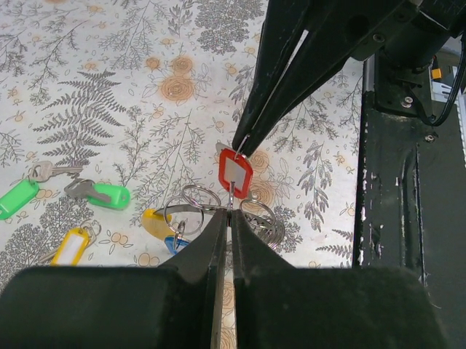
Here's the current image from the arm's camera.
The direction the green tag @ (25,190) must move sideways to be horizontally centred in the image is right.
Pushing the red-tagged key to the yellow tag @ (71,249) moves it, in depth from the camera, farther
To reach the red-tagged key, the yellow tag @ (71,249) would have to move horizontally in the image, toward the right.
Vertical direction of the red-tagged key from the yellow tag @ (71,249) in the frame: up
